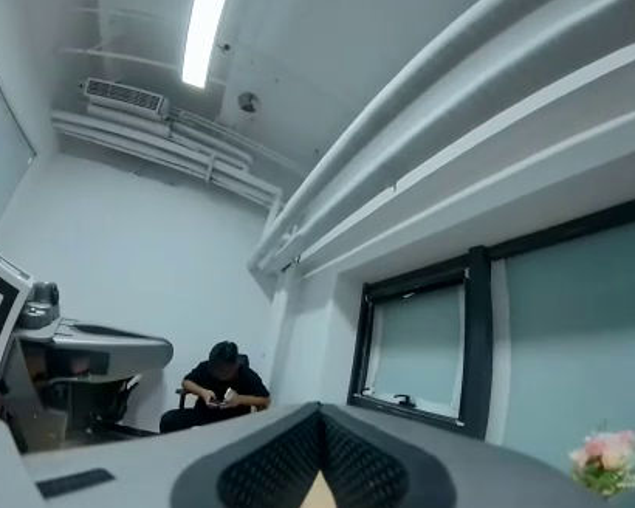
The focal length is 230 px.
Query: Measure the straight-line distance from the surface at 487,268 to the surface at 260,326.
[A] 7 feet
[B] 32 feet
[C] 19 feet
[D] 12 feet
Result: A
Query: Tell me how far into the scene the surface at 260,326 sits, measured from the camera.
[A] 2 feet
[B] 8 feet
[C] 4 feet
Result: B
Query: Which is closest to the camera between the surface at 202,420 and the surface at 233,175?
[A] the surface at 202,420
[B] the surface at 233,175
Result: A
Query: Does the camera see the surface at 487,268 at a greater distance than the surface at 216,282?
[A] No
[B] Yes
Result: A
